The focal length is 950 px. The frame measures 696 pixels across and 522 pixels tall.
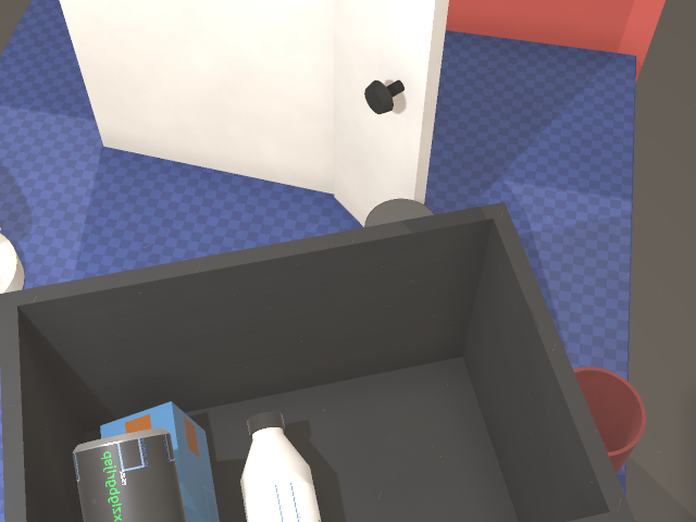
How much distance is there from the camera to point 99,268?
958mm

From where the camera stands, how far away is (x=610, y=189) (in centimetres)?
102.1

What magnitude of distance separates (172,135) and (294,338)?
315 mm

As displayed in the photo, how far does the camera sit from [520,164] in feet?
3.412

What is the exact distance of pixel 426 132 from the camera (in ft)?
2.607

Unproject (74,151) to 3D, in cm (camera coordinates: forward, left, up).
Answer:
(104.5, 30.0, 12.0)

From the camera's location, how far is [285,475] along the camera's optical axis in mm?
751

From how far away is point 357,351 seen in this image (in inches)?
33.31

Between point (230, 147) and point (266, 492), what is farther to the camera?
point (230, 147)

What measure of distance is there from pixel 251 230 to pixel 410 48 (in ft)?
1.053

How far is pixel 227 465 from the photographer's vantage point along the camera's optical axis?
0.838m

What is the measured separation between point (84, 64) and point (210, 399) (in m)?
0.360

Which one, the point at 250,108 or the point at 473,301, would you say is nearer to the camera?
the point at 473,301

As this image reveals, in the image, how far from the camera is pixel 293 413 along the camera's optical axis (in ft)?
2.843

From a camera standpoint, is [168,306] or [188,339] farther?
[188,339]

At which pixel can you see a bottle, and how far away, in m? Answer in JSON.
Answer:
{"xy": [276, 475], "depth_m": 0.750}

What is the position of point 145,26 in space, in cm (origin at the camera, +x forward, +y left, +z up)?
(88.1, 18.8, 21.7)

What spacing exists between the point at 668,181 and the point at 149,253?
56.32 inches
